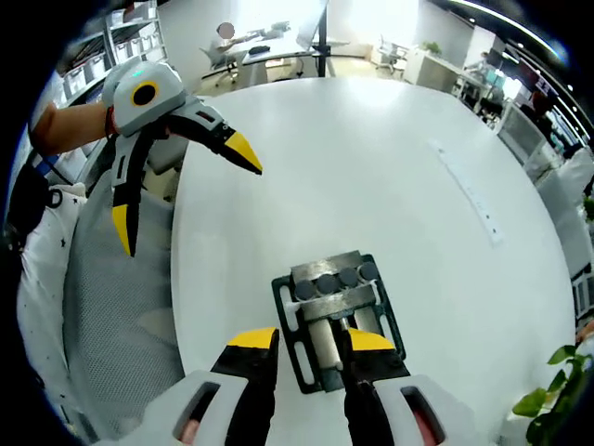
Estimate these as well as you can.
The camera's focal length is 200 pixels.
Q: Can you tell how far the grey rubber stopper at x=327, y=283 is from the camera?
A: 183 millimeters.
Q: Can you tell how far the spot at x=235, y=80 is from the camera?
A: 2359 millimeters.
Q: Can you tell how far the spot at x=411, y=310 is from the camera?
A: 226 millimeters.
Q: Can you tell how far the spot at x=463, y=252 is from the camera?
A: 260 millimeters.
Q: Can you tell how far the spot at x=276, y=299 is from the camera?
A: 234 millimeters.
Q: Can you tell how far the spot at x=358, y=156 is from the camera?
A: 350 millimeters.
